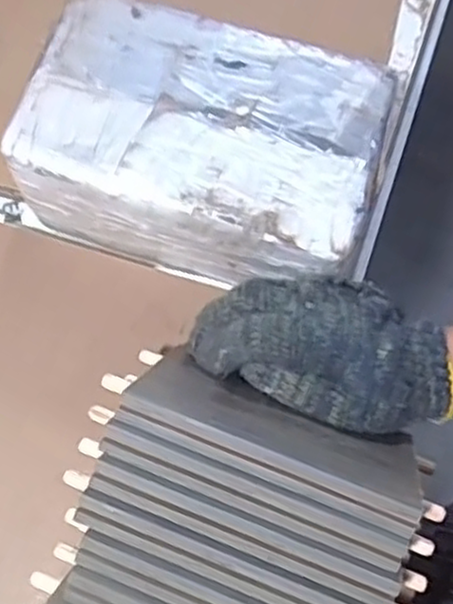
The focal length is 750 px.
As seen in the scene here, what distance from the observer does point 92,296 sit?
48.4 centimetres

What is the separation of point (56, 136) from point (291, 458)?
0.734ft

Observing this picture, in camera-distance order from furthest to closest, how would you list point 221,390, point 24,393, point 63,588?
point 24,393 > point 221,390 > point 63,588

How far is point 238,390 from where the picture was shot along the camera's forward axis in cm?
42.0

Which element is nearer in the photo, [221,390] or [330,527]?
[330,527]

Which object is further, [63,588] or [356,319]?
[356,319]

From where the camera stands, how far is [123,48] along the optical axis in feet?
1.474

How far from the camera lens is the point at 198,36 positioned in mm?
451

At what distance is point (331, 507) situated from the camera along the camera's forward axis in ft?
1.136

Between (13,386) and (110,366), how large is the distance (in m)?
0.061

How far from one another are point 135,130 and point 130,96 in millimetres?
22

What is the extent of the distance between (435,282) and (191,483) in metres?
1.276

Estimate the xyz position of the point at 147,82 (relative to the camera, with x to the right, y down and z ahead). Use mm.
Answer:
(-45, -123, 440)

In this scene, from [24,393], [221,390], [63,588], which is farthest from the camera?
[24,393]

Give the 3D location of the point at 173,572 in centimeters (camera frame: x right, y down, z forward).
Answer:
(-2.5, 12.6, 33.4)

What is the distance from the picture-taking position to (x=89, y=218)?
46.4 centimetres

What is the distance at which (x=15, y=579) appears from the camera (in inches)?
16.91

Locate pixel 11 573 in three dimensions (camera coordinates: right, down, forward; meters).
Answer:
(-0.129, 0.164, 0.431)

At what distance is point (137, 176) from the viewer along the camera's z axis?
1.378 ft

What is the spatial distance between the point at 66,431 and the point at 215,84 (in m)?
0.224

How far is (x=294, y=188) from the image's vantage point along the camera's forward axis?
0.418m

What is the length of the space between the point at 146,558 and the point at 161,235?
0.193 m

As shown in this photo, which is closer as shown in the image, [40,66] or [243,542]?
[243,542]
